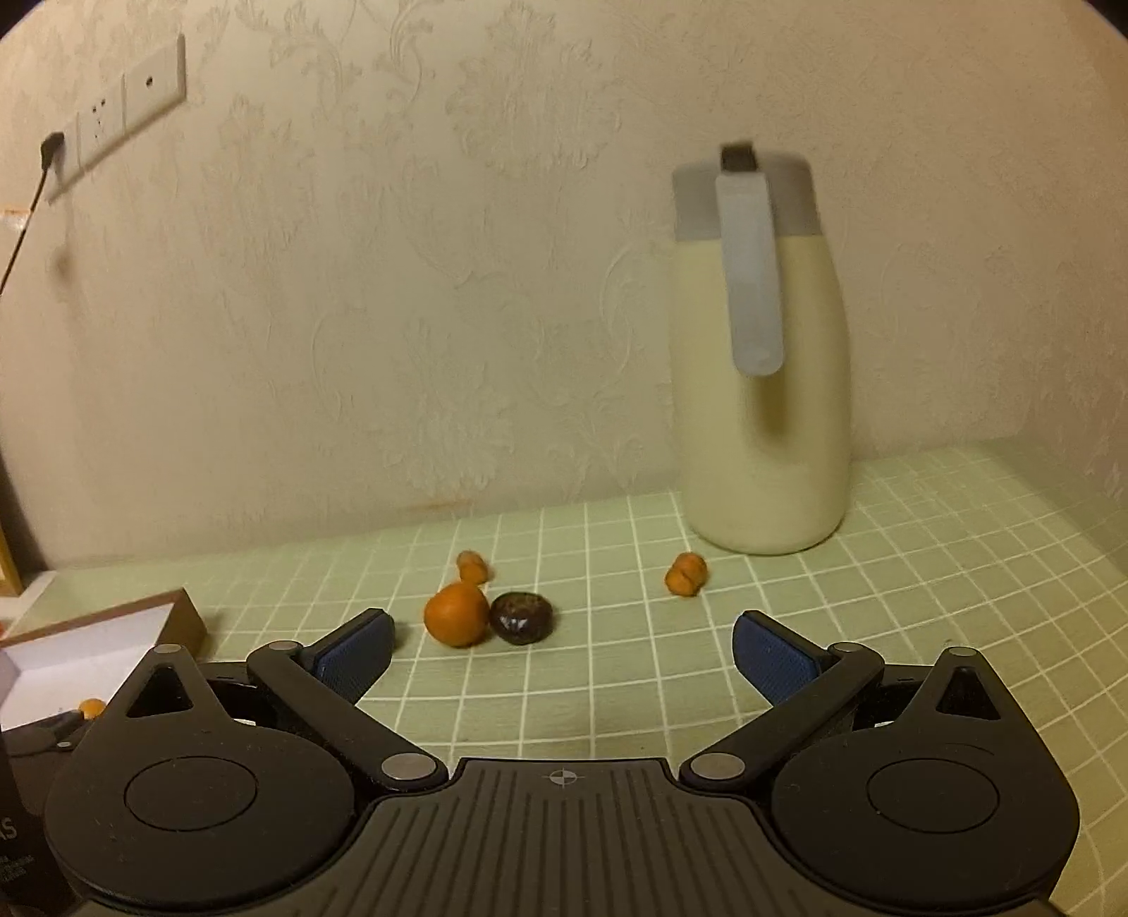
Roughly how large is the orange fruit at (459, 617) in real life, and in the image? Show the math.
Real size ≈ 3.8 cm
Edges: (438, 592), (478, 639)
Size in the image = √((478 − 438)² + (639 − 592)²) = 62 px
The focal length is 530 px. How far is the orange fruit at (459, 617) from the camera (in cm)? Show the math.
Distance = focal length × real size / size in the image = 530 × 3.8 / 62 = 32.5 cm
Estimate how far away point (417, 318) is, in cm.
41.3
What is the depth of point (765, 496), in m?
0.321
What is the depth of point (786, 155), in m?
0.248
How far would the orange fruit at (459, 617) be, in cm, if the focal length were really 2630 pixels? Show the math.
Distance = focal length × real size / size in the image = 2630 × 3.8 / 62 = 161.2 cm
